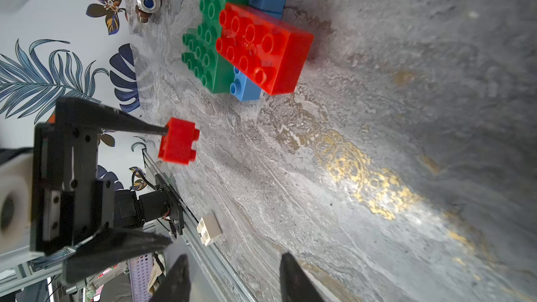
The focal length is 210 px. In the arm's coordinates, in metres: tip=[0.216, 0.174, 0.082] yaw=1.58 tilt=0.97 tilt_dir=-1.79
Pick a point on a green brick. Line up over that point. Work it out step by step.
Green brick: pixel (211, 68)
Where the gripper would land: (339, 208)
Error right in the image ≈ -0.098 m
Error up in the image ≈ 0.084 m
Image right, in the arm's axes = (cos(yaw), sin(yaw)) = (cos(1.58), sin(1.58)) = (-0.009, 1.000)
Image up, in the arm's axes = (-sin(yaw), cos(yaw)) = (-1.000, -0.009)
Move = error right × image right + error up × image up = -0.098 × (-0.009, 1.000) + 0.084 × (-1.000, -0.009) = (-0.083, -0.099) m
New position = tip + move = (0.216, 0.174) + (-0.083, -0.099) = (0.133, 0.075) m
Distance to move = √((-0.083)² + (-0.099)²) = 0.129 m
Lined up already (within 0.02 m)? 0.129 ≥ 0.02, so no
